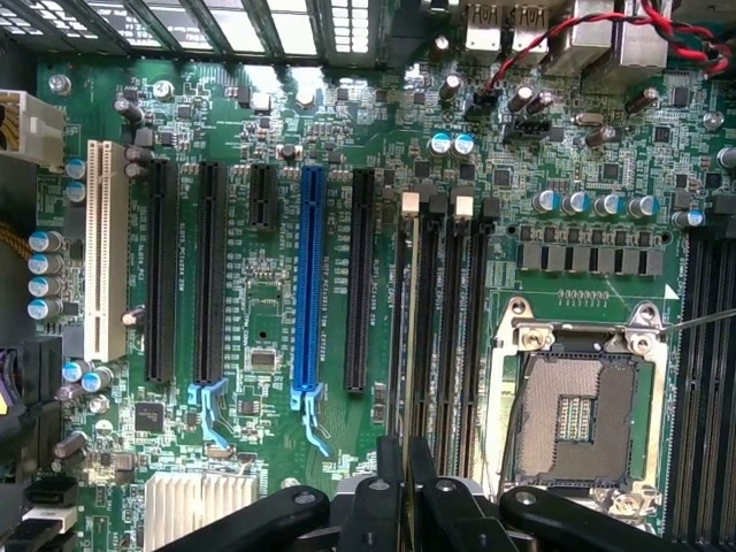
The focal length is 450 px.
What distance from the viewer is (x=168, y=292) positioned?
18.6cm

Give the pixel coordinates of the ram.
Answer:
[407,345]

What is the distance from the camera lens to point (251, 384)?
0.631 ft

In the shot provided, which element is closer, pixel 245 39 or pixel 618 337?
pixel 245 39

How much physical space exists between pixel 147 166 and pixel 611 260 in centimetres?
19.3

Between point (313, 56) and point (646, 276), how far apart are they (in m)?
0.167

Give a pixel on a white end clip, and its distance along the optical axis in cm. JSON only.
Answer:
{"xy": [409, 204], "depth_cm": 17.1}

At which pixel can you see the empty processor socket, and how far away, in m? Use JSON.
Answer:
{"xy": [575, 420], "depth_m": 0.194}

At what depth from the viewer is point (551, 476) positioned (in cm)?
19.4

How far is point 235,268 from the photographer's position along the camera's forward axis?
190mm

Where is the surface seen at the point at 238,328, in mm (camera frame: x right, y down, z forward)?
(-54, 20, 191)

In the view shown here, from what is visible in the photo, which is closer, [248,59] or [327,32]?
[327,32]

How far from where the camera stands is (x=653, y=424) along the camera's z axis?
195 mm

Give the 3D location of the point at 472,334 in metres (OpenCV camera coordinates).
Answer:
(0.044, 0.022, 0.191)

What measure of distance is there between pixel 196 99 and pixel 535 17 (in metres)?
0.137

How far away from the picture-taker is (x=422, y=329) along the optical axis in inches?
7.52

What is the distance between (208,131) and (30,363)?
11.5cm

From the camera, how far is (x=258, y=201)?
0.180m

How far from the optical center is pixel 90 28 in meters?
0.163
